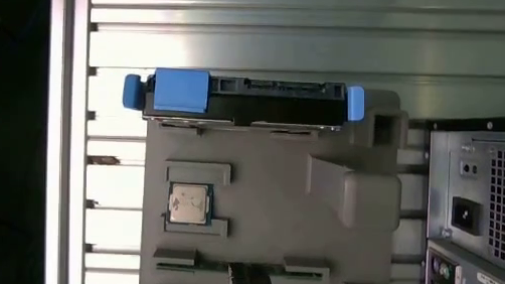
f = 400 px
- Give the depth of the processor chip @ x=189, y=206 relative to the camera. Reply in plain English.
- In this image, the depth of the processor chip @ x=189, y=206 is roughly 33.8 centimetres.
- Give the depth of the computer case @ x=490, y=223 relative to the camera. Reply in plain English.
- In this image, the depth of the computer case @ x=490, y=223 is roughly 28.0 centimetres.
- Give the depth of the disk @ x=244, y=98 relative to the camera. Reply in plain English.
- In this image, the depth of the disk @ x=244, y=98 is roughly 19.9 centimetres.
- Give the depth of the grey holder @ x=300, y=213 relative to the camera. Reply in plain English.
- In this image, the depth of the grey holder @ x=300, y=213 is roughly 34.6 centimetres.
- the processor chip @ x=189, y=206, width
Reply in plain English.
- The true width of the processor chip @ x=189, y=206 is 3.6 centimetres.
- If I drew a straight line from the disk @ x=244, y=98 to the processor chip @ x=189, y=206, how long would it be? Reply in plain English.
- From the disk @ x=244, y=98 to the processor chip @ x=189, y=206 it is 16.6 centimetres.
